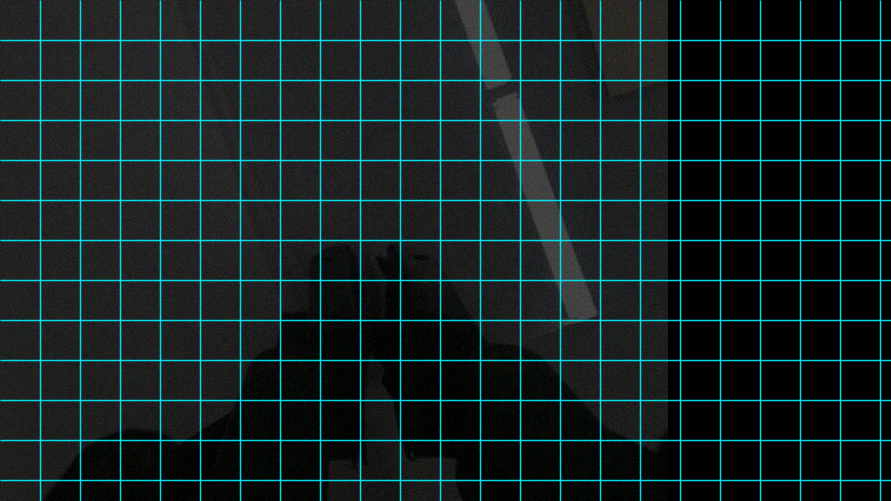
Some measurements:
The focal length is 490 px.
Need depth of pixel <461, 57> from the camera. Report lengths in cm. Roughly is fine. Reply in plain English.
Seen from the camera, pixel <461, 57> lies at a depth of 12 centimeters.
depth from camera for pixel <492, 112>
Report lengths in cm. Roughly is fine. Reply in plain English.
The depth at pixel <492, 112> is 12 centimeters.
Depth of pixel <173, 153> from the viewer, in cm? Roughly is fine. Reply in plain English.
The estimated depth of pixel <173, 153> from the camera is 12 centimeters.
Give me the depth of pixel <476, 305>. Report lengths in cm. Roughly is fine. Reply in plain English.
The z-distance from the camera to pixel <476, 305> is 12 centimeters.
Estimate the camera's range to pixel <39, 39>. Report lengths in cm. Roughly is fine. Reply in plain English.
Looking through the camera, pixel <39, 39> is about 11 centimeters away.
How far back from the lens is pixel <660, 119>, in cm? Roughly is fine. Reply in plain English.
In camera coordinates, pixel <660, 119> has a depth of 12 centimeters.
